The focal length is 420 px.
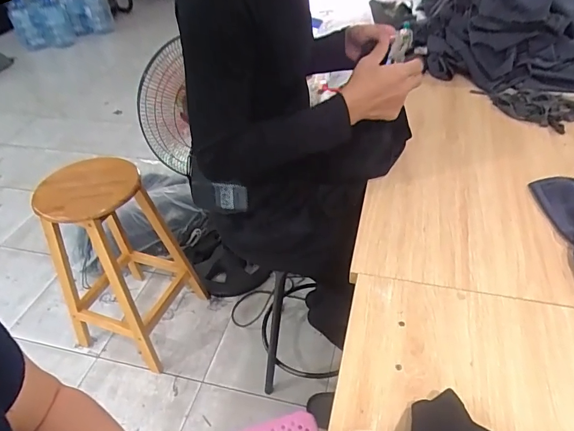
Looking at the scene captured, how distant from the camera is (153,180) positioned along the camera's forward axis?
6.101ft

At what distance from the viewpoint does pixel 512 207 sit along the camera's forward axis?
735 millimetres

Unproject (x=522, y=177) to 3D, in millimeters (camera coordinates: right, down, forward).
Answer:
(444, -72, 784)

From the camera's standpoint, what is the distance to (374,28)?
77.6 centimetres

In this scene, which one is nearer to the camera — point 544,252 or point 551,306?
point 551,306

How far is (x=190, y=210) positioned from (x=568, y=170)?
1.270 meters

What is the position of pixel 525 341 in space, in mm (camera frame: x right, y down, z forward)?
(307, 162, 538)

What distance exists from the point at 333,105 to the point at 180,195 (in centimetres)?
107.9

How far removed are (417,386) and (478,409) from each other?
0.229 ft

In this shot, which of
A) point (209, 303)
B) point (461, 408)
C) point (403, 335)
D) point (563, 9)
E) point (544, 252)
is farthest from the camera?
point (209, 303)

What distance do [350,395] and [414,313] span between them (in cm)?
15.2

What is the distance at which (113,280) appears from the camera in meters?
1.152

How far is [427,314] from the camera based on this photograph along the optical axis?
0.583 meters

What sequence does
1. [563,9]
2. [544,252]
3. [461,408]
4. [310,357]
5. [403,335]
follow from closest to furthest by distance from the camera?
[461,408]
[403,335]
[544,252]
[563,9]
[310,357]

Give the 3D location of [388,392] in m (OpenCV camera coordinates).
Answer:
(0.122, 0.213, 0.503)

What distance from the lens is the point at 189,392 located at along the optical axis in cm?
132.3

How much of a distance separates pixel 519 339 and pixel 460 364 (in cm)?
9.0

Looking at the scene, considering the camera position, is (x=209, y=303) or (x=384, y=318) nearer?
(x=384, y=318)

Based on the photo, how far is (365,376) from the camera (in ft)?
1.706

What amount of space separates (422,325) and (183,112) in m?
1.027

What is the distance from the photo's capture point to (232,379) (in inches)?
52.45

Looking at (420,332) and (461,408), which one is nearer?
(461,408)

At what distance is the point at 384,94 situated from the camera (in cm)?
70.6
